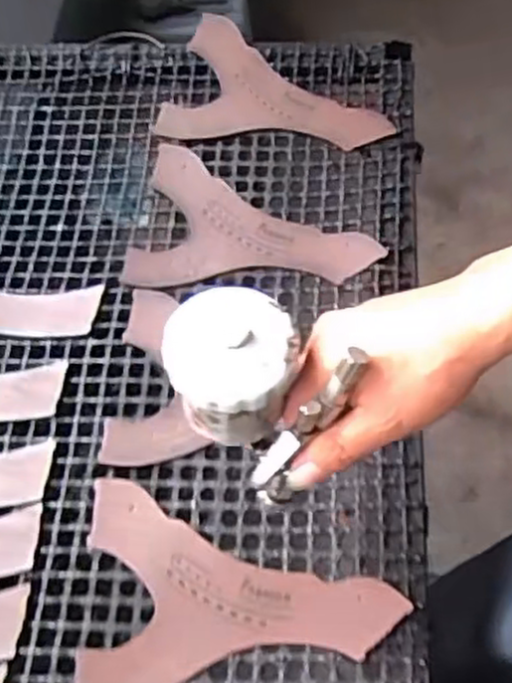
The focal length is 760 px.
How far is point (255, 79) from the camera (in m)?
0.721
